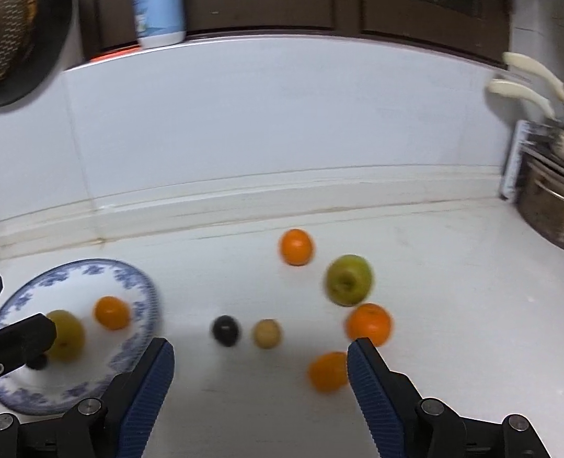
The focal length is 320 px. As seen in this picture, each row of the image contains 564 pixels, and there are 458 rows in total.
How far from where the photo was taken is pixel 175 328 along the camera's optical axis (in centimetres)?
28.6

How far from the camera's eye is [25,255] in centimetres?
38.8

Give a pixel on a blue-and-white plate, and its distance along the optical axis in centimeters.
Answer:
(145, 293), 30.9 centimeters

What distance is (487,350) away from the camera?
25.2 centimetres

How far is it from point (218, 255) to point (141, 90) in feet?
0.74

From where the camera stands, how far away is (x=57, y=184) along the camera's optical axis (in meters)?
0.37

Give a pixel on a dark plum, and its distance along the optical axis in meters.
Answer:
[226,329], 0.261 meters

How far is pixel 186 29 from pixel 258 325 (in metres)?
0.39

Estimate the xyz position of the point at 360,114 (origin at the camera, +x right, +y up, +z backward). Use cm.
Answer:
(11.1, 16.0, -42.1)

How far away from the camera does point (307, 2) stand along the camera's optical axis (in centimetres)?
38.2

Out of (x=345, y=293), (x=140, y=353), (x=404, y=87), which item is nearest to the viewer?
(x=140, y=353)

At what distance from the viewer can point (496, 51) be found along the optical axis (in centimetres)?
46.2

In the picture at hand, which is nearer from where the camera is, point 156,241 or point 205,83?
point 205,83

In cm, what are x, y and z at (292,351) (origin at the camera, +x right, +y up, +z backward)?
(1.0, -10.6, -26.6)

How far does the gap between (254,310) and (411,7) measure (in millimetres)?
512

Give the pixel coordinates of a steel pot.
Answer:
(562,214)

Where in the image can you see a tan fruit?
[267,334]

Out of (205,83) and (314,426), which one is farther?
(205,83)

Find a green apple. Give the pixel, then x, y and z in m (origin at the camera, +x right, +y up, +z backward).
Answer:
[349,279], at (0.063, -0.047, -0.293)

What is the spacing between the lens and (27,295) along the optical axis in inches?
11.73

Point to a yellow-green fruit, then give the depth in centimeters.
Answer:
(66, 334), 22.6 centimeters

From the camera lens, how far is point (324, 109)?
0.41 meters

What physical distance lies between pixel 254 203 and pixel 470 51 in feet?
1.61
